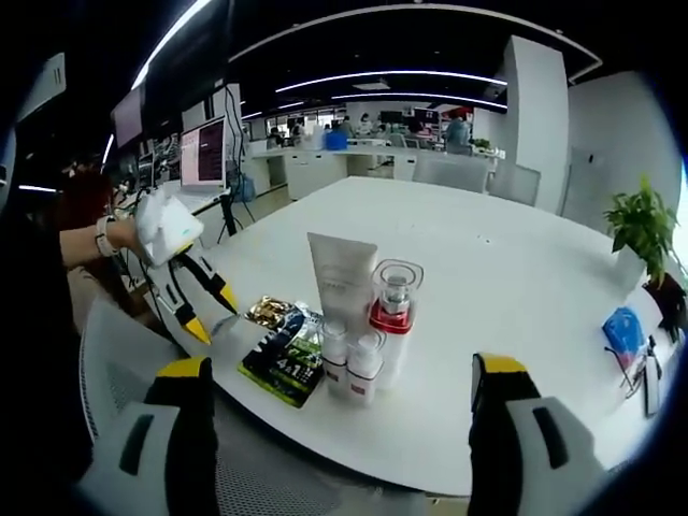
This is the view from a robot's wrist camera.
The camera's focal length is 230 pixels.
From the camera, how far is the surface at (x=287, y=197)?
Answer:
around 136.2 in
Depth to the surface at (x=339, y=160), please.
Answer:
around 106.5 in
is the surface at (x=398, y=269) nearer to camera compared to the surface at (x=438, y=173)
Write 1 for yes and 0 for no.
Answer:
1
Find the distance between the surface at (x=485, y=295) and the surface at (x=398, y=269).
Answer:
around 11.8 in
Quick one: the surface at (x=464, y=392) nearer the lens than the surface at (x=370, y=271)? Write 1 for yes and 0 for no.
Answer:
0
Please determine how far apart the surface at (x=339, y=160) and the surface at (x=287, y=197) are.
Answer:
around 45.5 in
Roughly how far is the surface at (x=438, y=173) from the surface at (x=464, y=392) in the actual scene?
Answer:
around 48.4 in
